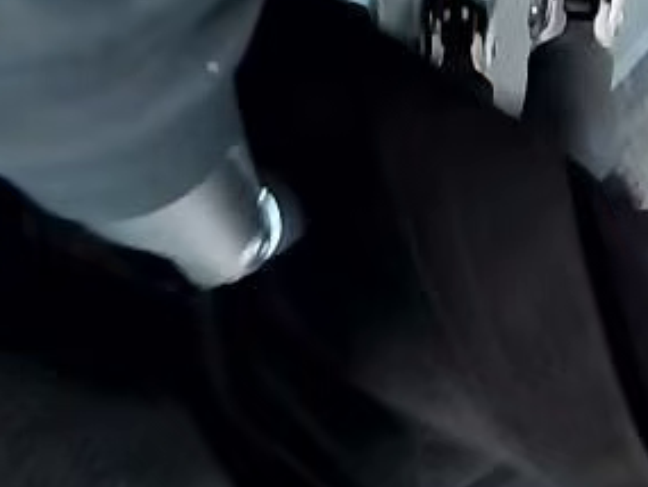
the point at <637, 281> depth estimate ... 8.9 centimetres.
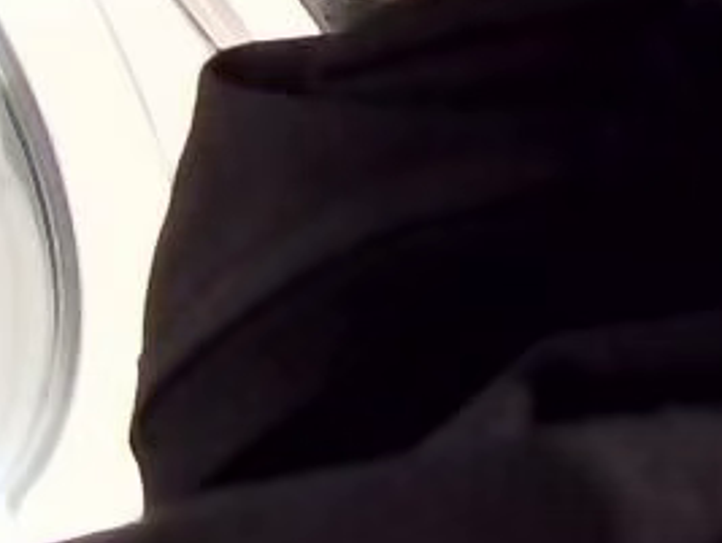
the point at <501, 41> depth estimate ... 8.8 centimetres.
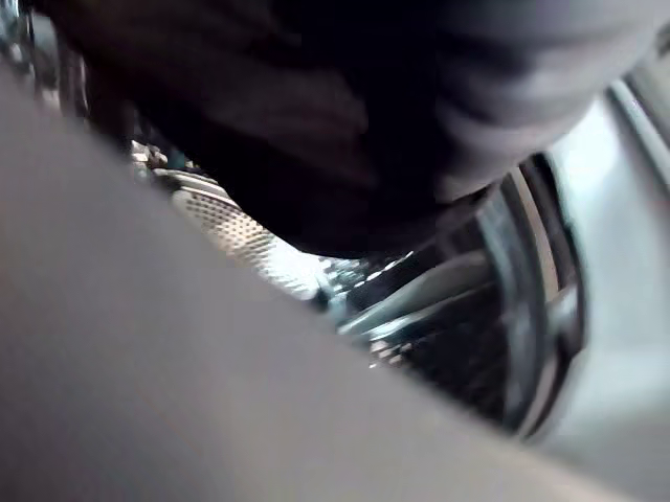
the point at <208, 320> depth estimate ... 4.9 centimetres.
